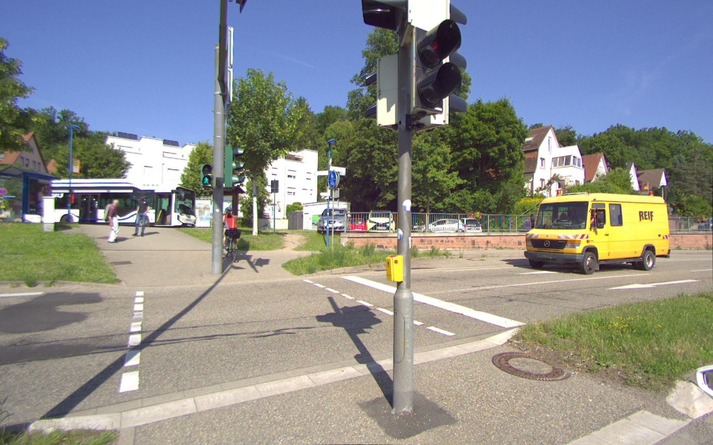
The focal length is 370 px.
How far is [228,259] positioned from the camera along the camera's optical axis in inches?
444

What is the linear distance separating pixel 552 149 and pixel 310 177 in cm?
3665

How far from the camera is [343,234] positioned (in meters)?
18.5

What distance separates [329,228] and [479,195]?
20.1 m

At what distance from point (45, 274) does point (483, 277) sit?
10207 millimetres

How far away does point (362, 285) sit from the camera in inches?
322

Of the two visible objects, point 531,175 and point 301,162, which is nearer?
point 531,175

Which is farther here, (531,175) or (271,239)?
(531,175)

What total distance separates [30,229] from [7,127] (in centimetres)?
445

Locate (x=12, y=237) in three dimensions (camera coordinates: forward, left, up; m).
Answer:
(12.03, 11.43, -0.39)

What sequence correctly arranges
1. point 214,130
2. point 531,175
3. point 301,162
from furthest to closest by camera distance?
point 301,162, point 531,175, point 214,130

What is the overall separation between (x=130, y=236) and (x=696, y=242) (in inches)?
1481

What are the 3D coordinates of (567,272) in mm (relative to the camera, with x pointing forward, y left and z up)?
(11160, -6349, -1375)

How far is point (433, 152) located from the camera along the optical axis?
68.3ft

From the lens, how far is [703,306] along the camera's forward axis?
571cm

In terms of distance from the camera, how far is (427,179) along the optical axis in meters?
21.4

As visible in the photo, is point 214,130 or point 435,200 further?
point 435,200

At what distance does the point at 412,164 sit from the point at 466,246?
603cm

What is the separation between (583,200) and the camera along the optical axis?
46.8 feet

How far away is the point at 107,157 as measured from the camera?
39310mm

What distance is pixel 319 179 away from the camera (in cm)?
7238

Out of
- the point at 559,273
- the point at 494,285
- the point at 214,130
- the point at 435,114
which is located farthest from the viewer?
the point at 559,273

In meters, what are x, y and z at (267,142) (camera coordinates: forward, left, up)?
(16.86, 4.24, 3.69)
